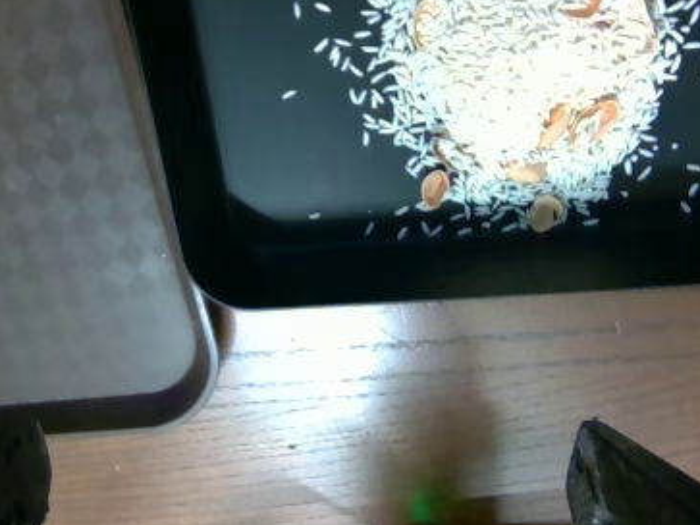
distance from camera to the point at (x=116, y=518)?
35.7 cm

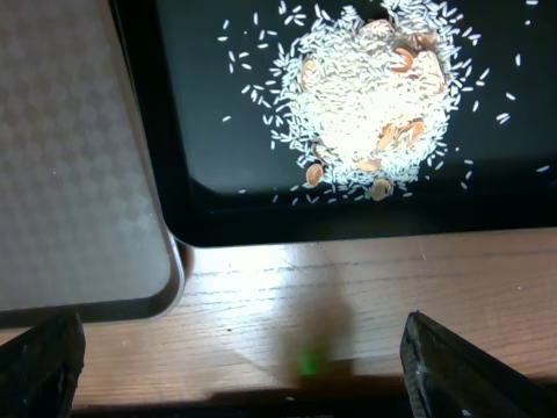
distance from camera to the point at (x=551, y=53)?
23.2 cm

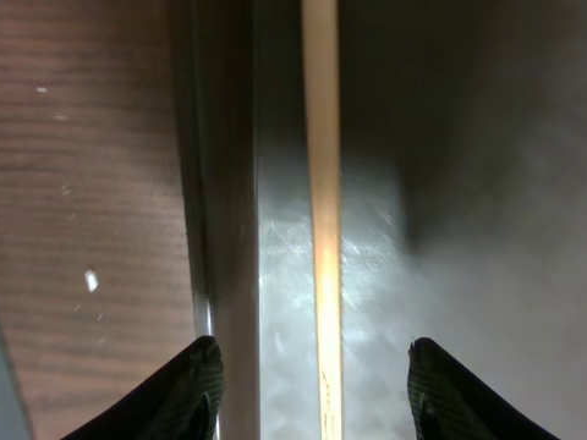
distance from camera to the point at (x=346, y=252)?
11.2 cm

